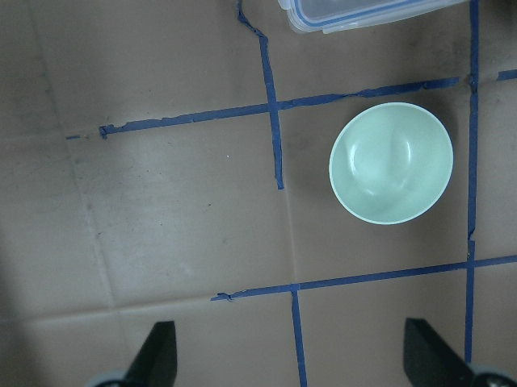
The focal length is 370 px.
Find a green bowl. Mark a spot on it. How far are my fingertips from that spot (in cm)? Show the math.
Where the fingertips would meet: at (288, 331), depth ≈ 16.0 cm
Green bowl: at (390, 168), depth ≈ 45.4 cm
Forward = object depth - fingertip depth = 45.4 - 16.0 = 29.4 cm
Right of the fingertips ≈ 14.4 cm
Down from the fingertips ≈ -8.7 cm
Total distance = √(forward² + right² + down²) = √(29.4² + 14.4² + (-8.7)²) = 33.9 cm
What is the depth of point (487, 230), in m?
0.483
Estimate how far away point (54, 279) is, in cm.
49.1
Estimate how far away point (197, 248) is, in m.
0.483
